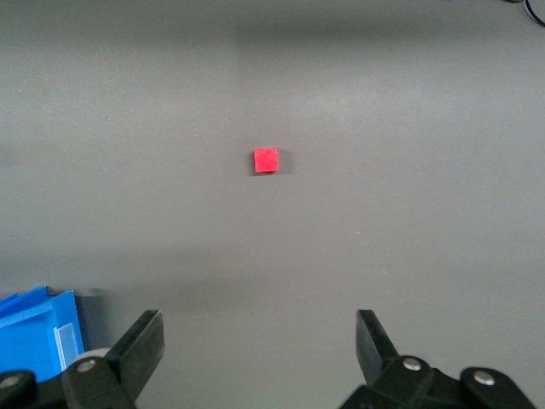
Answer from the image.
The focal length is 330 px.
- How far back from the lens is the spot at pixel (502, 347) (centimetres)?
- Looks like 61.0 cm.
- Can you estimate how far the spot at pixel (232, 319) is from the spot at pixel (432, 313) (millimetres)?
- Straight line: 365 mm.
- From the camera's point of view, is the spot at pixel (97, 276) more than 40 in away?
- No.
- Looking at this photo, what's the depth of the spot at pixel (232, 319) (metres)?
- The spot at pixel (232, 319) sits about 0.597 m away.
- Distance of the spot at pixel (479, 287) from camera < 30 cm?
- No.
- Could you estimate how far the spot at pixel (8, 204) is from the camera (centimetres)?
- 55.9 cm.
